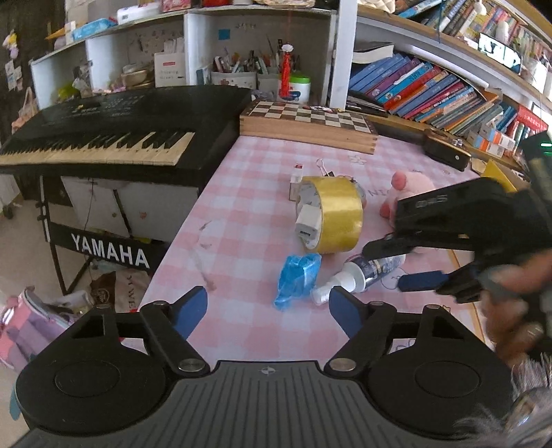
**Who is nearer to the camera, the tabletop at (241, 220) or the tape at (331, 214)?**
The tape.

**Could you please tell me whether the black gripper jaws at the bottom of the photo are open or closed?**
Open

**Planning a pinch grasp on the blue bag at (296, 275): how wide is it?**
~3.5 centimeters.

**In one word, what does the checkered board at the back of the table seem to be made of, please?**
Wood

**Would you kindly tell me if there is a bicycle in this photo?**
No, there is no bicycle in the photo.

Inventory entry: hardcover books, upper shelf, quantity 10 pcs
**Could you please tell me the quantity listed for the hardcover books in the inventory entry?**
10 pcs

